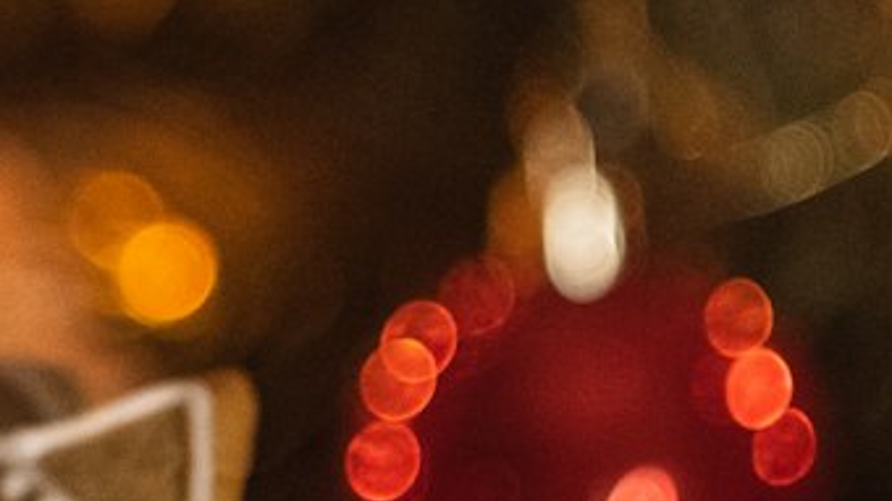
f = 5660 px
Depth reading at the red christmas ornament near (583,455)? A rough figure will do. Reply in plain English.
Measured from the camera, the red christmas ornament near (583,455) is 77 cm away.
